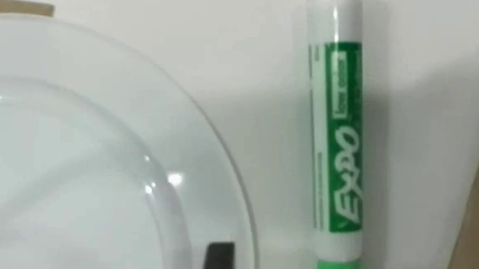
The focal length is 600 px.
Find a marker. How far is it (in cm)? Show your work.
Pixel: (337, 152)
Edges: (313, 161), (362, 161)
Size in the image = 362 − 313 = 49 px
Actual size ≈ 1.7 cm
Distance = focal length × actual size / size in the image = 600 × 1.7 / 49 = 20.8 cm
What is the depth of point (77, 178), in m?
0.228
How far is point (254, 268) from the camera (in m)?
0.226
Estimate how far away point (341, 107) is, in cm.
19.9
